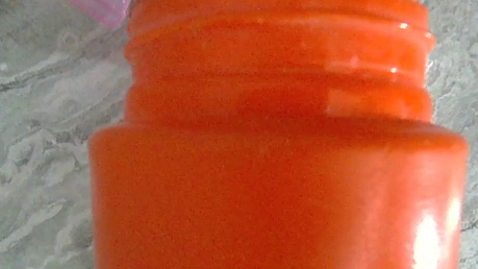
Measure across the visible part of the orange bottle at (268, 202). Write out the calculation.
Real size ≈ 5.3 cm
Edges: (94, 202), (460, 202)
Size in the image = 460 - 94 = 366 px
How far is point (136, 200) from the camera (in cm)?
5.3
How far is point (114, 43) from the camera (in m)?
0.105
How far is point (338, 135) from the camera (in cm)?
5.0
